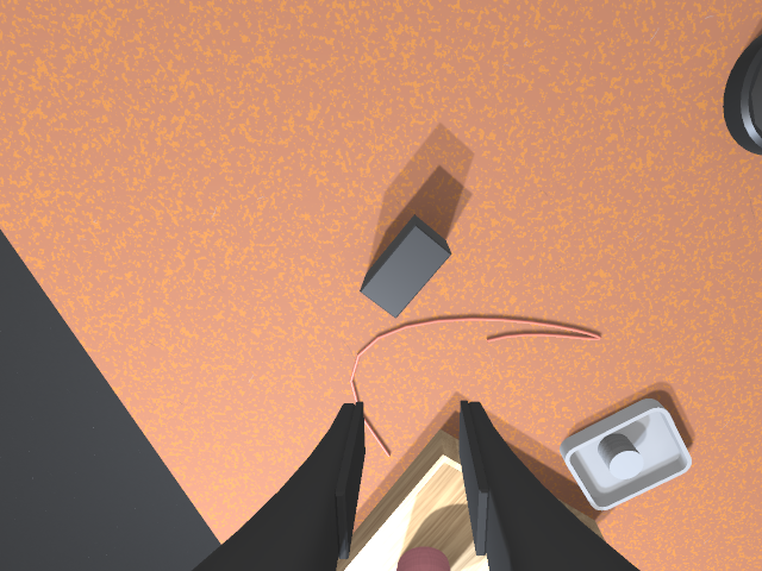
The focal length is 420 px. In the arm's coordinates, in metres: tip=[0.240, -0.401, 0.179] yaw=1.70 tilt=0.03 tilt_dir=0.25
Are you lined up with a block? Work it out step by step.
Block: at (405, 267)
Spot straight below the gripper: (410, 271)
Gap right in the image ≈ -0.004 m
Gap up in the image ≈ 0.003 m
Image right, in the arm's axes = (cos(yaw), sin(yaw)) = (cos(1.70), sin(1.70)) = (-0.129, 0.992)
Image up, in the arm's axes = (-sin(yaw), cos(yaw)) = (-0.992, -0.129)
Move = gap right × image right + gap up × image up = -0.004 × (-0.129, 0.992) + 0.003 × (-0.992, -0.129) = (-0.002, -0.004) m
New position = tip + move = (0.240, -0.401) + (-0.002, -0.004) = (0.238, -0.405) m
Distance to move = √((-0.002)² + (-0.004)²) = 0.004 m
Lined up (within 0.02 m)? 0.004 < 0.02, so yes
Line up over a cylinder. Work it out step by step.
Cylinder: at (620, 456)
Spot straight below the gripper: (410, 271)
Gap right in the image ≈ 0.181 m
Gap up in the image ≈ -0.172 m
Image right, in the arm's axes = (cos(yaw), sin(yaw)) = (cos(1.70), sin(1.70)) = (-0.129, 0.992)
Image up, in the arm's axes = (-sin(yaw), cos(yaw)) = (-0.992, -0.129)
Move = gap right × image right + gap up × image up = 0.181 × (-0.129, 0.992) + (-0.172) × (-0.992, -0.129) = (0.147, 0.202) m
New position = tip + move = (0.240, -0.401) + (0.147, 0.202) = (0.387, -0.199) m
Distance to move = √(0.147² + 0.202²) = 0.250 m
Lined up before the move (within 0.02 m)? 0.250 ≥ 0.02, so no
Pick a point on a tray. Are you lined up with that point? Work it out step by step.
Tray: at (645, 435)
Spot straight below the gripper: (410, 271)
Gap right in the image ≈ 0.216 m
Gap up in the image ≈ -0.169 m
Image right, in the arm's axes = (cos(yaw), sin(yaw)) = (cos(1.70), sin(1.70)) = (-0.129, 0.992)
Image up, in the arm's axes = (-sin(yaw), cos(yaw)) = (-0.992, -0.129)
Move = gap right × image right + gap up × image up = 0.216 × (-0.129, 0.992) + (-0.169) × (-0.992, -0.129) = (0.140, 0.236) m
New position = tip + move = (0.240, -0.401) + (0.140, 0.236) = (0.380, -0.165) m
Distance to move = √(0.140² + 0.236²) = 0.274 m
Lined up (within 0.02 m)? 0.274 ≥ 0.02, so no
